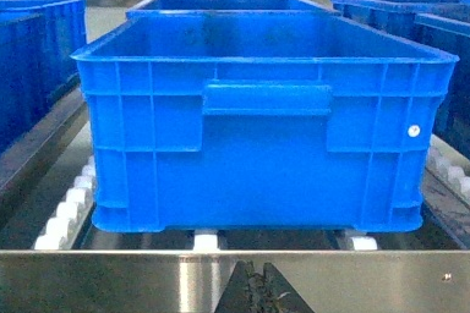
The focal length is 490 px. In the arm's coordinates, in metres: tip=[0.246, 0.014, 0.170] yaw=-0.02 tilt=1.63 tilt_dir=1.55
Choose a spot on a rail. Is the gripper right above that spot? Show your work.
Rail: pixel (59, 292)
Where the gripper would land: (258, 301)
Gap right in the picture: about -0.138 m
Gap up in the picture: about 0.256 m
Picture right, in the arm's axes = (cos(yaw), sin(yaw)) = (cos(-0.02), sin(-0.02)) = (1.000, -0.020)
Picture up, in the arm's axes = (-sin(yaw), cos(yaw)) = (0.020, 1.000)
Move = gap right * picture right + gap up * picture up = -0.138 * (1.000, -0.020) + 0.256 * (0.020, 1.000) = (-0.133, 0.259) m
New position = tip + move = (0.246, 0.014) + (-0.133, 0.259) = (0.113, 0.273) m
Distance to move = sqrt((-0.133)^2 + 0.259^2) = 0.291 m
Lined up (within 0.02 m)? 0.291 >= 0.02, so no
